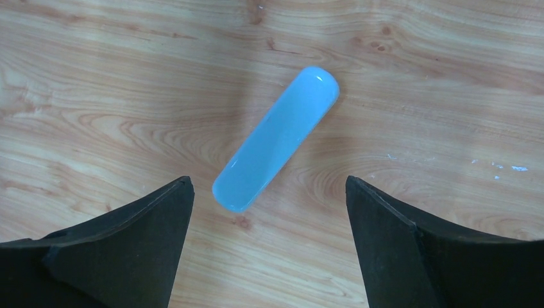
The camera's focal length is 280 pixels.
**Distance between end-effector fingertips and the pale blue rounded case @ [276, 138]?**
It's 1.3 in.

